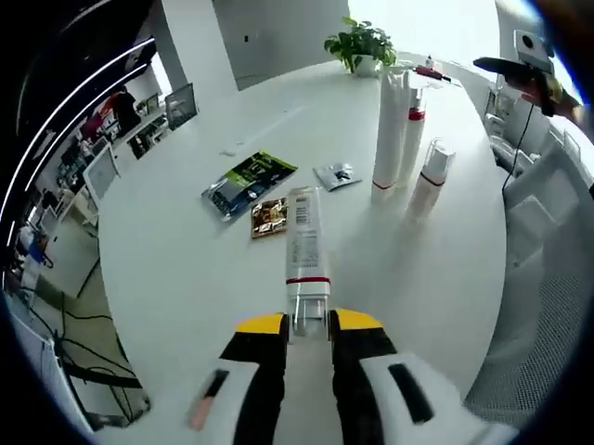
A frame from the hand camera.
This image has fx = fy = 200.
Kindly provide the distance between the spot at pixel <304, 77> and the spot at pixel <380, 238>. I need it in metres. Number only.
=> 1.015
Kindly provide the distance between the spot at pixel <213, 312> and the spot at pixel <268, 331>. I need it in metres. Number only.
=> 0.170
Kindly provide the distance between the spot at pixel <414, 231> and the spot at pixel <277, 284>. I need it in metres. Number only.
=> 0.190
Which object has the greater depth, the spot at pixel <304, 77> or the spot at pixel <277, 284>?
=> spot at pixel <304, 77>
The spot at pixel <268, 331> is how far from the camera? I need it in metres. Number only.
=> 0.083
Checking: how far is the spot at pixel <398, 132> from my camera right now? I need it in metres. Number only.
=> 0.176
